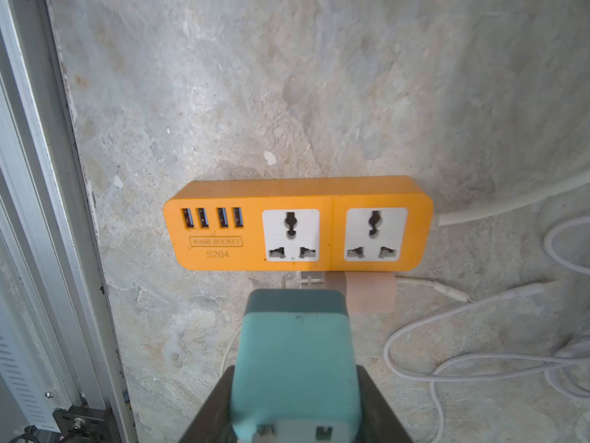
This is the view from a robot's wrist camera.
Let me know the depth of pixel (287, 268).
From where the picture was taken, pixel (287, 268) is about 16.1 cm away.
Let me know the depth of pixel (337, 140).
From where the picture was taken, pixel (337, 140) is about 16.0 cm away.
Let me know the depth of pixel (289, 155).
From where the picture was taken, pixel (289, 155) is about 16.5 cm away.
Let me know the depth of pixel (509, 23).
From where the picture was taken, pixel (509, 23) is about 13.4 cm away.
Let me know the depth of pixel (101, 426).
From where the picture was taken, pixel (101, 426) is about 30.2 cm away.
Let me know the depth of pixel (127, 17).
From where the picture was taken, pixel (127, 17) is about 14.1 cm away.
